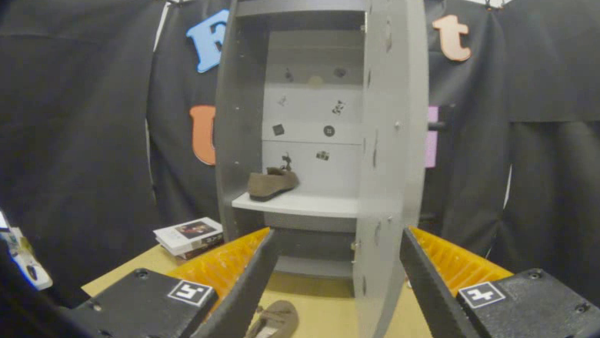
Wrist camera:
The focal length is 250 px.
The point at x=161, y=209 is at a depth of 1217 millimeters.
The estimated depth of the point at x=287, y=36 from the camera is 782 millimeters.
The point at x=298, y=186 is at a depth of 855 millimeters.
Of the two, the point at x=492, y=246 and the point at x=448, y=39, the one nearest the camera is the point at x=448, y=39.
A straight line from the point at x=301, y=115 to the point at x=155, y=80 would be 880 millimeters long.
